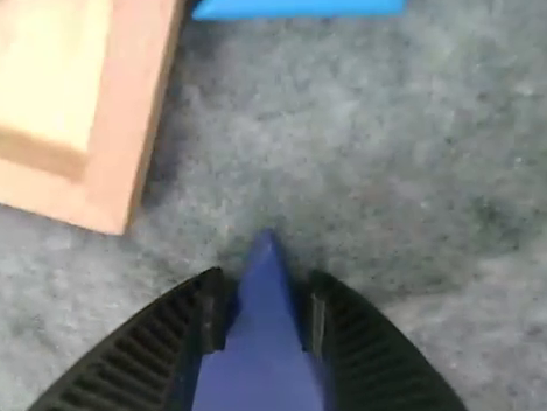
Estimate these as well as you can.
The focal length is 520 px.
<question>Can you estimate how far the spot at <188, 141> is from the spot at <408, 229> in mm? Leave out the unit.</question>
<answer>52</answer>
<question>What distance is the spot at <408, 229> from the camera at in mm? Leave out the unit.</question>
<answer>116</answer>
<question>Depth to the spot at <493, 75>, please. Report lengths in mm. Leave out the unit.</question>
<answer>101</answer>
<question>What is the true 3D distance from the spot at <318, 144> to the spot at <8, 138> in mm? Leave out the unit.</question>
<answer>63</answer>
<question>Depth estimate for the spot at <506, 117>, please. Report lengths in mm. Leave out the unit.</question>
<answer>104</answer>
